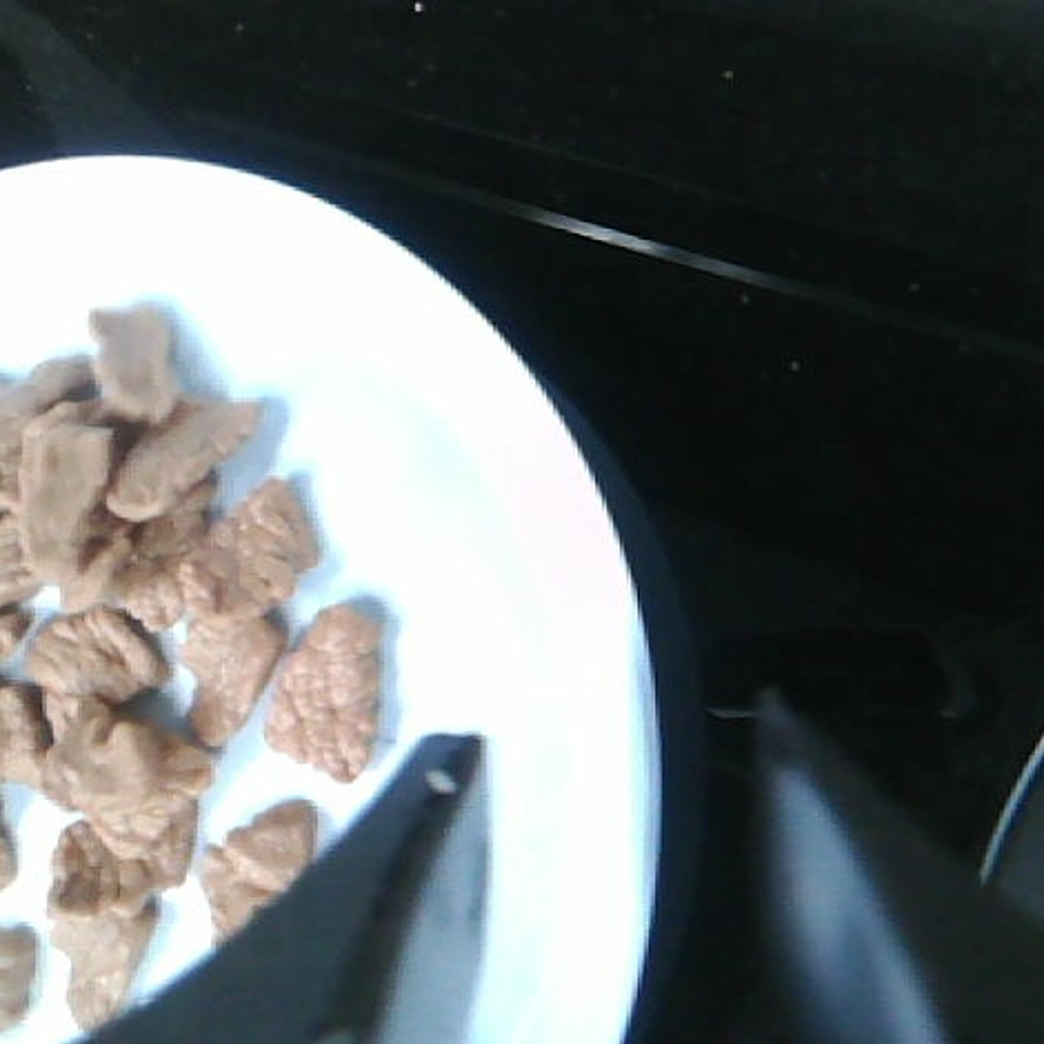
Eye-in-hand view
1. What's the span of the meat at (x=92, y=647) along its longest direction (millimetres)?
23 mm
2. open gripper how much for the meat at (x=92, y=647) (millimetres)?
13 mm
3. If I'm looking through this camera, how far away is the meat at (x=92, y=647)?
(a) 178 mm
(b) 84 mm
a
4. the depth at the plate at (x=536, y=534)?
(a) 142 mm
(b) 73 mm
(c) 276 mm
a
